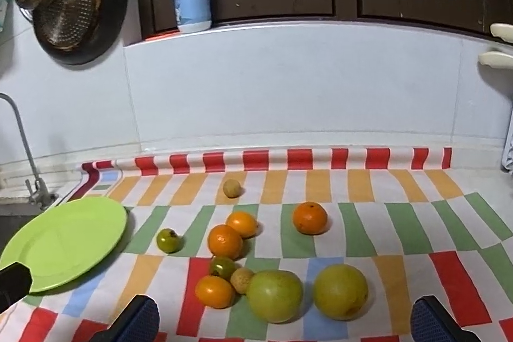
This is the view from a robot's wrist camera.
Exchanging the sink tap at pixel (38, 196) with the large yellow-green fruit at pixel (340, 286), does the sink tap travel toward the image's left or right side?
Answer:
right
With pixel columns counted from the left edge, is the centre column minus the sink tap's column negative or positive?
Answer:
positive
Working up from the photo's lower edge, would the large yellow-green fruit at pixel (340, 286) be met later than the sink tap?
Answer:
no
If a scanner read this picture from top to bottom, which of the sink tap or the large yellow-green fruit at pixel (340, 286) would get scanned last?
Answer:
the large yellow-green fruit
